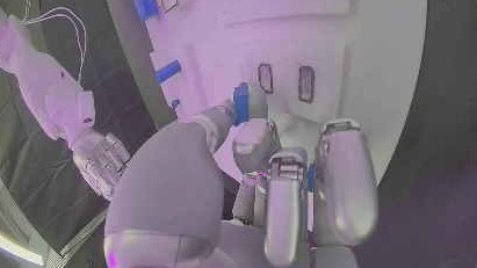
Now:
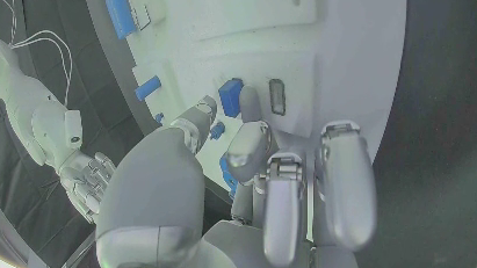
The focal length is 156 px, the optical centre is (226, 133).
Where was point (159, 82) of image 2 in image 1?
[179, 67]
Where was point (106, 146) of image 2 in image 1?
[117, 130]
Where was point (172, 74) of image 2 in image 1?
[194, 59]
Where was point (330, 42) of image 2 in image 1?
[359, 35]
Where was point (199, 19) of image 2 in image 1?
[230, 3]
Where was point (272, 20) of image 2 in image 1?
[306, 9]
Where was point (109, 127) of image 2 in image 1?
[120, 113]
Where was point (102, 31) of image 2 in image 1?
[119, 17]
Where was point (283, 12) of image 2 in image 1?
[318, 2]
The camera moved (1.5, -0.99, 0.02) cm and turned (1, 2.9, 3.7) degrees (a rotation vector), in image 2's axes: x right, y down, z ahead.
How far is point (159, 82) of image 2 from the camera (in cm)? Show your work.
Same point in image 1: (179, 67)
Lens distortion: too large to triangulate
Depth by eye ~ 21.9 cm
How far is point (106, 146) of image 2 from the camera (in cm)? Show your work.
Same point in image 1: (117, 130)
Lens distortion: too large to triangulate
Depth by eye ~ 95.4 cm
